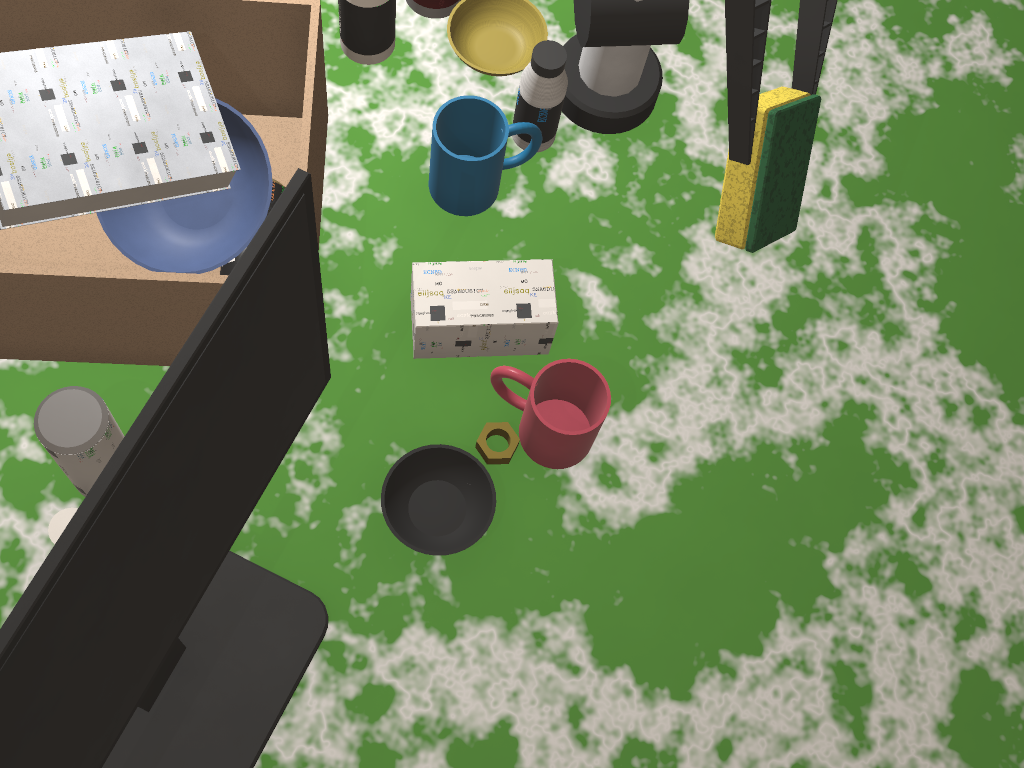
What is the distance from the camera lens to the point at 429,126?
47.06 inches

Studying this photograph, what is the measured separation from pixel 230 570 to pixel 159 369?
191mm

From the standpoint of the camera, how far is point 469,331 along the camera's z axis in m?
1.061

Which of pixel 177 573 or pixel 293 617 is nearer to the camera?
pixel 177 573

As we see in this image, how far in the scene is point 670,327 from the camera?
3.751ft

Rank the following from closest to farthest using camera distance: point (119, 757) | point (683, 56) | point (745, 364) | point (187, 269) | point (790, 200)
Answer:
point (790, 200)
point (119, 757)
point (187, 269)
point (745, 364)
point (683, 56)

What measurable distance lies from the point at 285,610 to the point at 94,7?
0.514m

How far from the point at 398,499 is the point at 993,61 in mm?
759

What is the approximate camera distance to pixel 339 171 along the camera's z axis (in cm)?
116.9

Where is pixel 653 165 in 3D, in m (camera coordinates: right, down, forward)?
(0.134, -0.208, 1.204)

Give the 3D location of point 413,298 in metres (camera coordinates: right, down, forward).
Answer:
(-0.083, -0.072, 1.067)

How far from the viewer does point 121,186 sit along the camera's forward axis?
0.958m

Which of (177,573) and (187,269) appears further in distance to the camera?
(187,269)

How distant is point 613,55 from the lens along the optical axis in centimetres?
112.8

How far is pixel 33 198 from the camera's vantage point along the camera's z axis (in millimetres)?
927

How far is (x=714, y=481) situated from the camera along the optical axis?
1094mm

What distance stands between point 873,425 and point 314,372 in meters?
0.509
